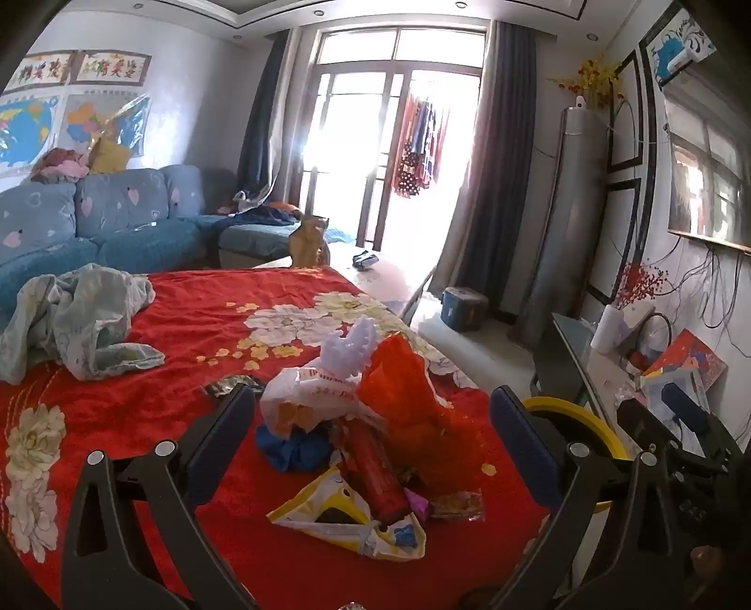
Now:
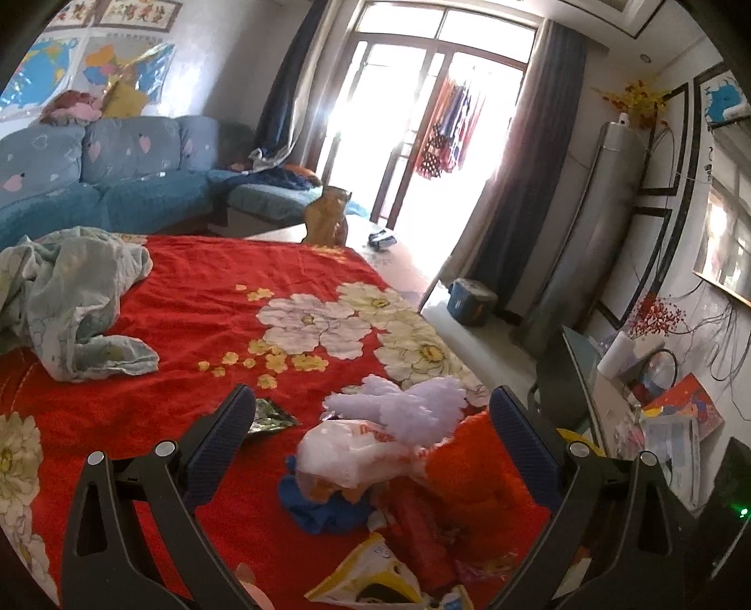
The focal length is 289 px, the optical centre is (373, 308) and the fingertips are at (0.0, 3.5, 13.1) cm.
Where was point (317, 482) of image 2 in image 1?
[278, 417]
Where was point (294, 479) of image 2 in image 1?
[266, 426]
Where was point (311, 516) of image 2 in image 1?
[281, 455]
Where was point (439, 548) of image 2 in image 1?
[389, 477]
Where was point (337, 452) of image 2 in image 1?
[289, 387]
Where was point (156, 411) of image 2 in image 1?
[162, 391]
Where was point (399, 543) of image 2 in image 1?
[355, 476]
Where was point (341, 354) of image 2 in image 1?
[315, 343]
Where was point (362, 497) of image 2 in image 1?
[316, 428]
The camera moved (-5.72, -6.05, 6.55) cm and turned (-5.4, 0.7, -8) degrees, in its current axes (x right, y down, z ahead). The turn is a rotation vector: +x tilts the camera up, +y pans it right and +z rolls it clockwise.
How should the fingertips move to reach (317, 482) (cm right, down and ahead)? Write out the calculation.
Match in image 1: (278, 417)
Lens distortion: too large to triangulate
Depth ≈ 16.6 cm
Right of the camera ≈ -3.8 cm
Down from the camera ≈ 11.7 cm
Offset = (right, down, depth) - fingertips = (-3.8, 11.7, 16.6) - (0.0, 3.5, 13.1) = (-3.8, 8.2, 3.5) cm
If I closed now, would that point be between the fingertips? no
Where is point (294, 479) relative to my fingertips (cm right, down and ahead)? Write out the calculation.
Match in image 1: (266, 426)
Lens distortion: too large to triangulate
Depth ≈ 19.3 cm
Right of the camera ≈ -6.3 cm
Down from the camera ≈ 13.5 cm
Offset = (right, down, depth) - fingertips = (-6.3, 13.5, 19.3) - (0.0, 3.5, 13.1) = (-6.3, 10.0, 6.2) cm
If I closed now, would that point be between the fingertips? no
